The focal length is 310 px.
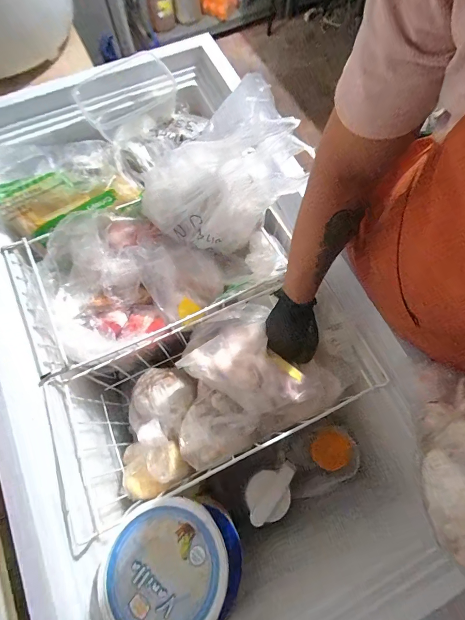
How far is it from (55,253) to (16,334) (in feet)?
0.859

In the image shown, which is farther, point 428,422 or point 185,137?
point 185,137

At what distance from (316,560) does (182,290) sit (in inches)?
21.66

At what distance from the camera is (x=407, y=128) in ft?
0.888

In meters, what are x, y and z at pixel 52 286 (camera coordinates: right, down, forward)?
(-0.338, -0.044, 0.576)

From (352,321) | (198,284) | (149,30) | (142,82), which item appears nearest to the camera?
(352,321)

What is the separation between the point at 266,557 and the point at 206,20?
7.158 feet

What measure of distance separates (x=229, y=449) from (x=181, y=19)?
2.074m

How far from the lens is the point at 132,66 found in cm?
64.8

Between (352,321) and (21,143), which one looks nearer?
(352,321)

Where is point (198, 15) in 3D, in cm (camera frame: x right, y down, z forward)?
(-18.3, -156.8, 163.5)

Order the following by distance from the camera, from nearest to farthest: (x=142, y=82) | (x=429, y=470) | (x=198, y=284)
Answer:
(x=429, y=470), (x=198, y=284), (x=142, y=82)

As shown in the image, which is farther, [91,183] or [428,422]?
[91,183]

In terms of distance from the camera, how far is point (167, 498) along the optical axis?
0.439m

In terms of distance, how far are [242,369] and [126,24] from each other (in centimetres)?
185.4

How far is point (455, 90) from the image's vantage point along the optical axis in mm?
201

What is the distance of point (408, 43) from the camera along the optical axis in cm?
20.5

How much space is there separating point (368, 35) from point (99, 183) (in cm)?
47.8

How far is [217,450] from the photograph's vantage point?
1.723ft

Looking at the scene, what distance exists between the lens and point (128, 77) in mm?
656

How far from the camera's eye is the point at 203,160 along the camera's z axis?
512mm

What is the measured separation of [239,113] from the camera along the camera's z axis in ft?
1.558

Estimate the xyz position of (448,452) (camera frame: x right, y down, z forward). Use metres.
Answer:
(0.251, 0.166, 0.357)
